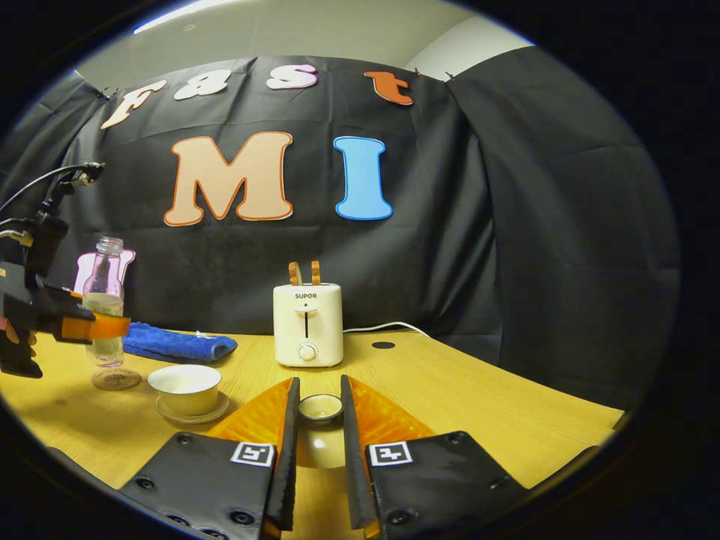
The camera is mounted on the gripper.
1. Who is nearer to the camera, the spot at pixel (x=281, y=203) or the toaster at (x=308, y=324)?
The toaster at (x=308, y=324)
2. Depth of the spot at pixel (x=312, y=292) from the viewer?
16.4 in
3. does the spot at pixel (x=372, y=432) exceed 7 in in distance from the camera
No
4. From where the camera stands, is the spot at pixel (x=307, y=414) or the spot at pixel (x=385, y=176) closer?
The spot at pixel (x=307, y=414)
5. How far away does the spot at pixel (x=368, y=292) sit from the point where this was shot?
27.4 in
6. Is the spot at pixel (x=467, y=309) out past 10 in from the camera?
Yes
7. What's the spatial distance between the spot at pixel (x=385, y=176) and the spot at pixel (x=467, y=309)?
21.6 in
